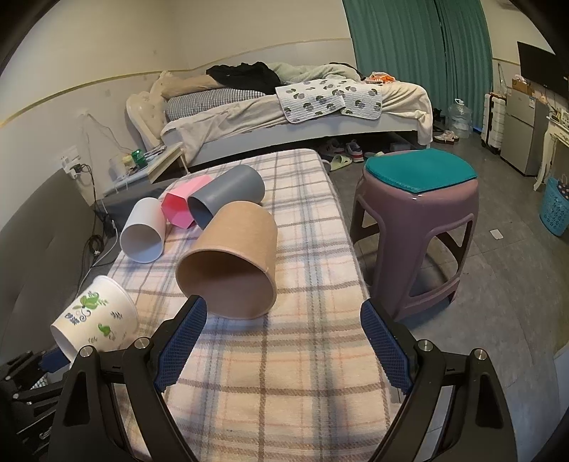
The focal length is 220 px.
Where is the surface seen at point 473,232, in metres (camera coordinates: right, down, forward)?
(0.508, -0.016, 0.427)

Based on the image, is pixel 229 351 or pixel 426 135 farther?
pixel 426 135

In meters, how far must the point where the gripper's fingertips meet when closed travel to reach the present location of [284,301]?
0.078

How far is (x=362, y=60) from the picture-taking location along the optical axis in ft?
6.569

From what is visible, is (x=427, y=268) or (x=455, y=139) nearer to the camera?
(x=427, y=268)

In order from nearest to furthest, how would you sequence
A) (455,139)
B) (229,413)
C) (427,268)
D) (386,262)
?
1. (229,413)
2. (386,262)
3. (427,268)
4. (455,139)

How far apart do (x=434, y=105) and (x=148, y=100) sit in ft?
11.861

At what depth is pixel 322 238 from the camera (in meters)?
0.259

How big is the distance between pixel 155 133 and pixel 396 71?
3.008m

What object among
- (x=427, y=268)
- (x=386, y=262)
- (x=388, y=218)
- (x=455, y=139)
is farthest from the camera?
(x=455, y=139)

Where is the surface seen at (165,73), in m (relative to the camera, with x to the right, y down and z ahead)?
(-1.161, -1.613, 1.441)

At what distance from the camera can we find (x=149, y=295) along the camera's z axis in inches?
9.52

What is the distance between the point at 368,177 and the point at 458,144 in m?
2.177

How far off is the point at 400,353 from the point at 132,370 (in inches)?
3.74

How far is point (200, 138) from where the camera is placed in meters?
1.314

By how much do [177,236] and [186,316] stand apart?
276 millimetres

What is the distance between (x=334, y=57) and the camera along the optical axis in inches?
78.52

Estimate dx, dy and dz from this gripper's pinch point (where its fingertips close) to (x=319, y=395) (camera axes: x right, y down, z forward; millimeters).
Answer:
(25, 80, 2)

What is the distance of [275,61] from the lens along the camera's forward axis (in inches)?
80.01

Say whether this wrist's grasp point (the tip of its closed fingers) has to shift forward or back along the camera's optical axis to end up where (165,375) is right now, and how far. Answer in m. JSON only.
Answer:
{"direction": "back", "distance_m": 0.070}

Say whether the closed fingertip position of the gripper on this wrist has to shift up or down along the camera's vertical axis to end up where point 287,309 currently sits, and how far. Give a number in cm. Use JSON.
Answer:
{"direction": "down", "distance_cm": 2.9}

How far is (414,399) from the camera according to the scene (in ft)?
0.142

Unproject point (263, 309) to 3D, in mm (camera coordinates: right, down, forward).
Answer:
(-19, 62, 189)

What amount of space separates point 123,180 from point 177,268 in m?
1.182

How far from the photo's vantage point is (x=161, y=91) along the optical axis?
1353 millimetres

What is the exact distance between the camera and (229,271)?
0.763 feet

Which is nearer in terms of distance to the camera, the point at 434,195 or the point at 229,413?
the point at 229,413
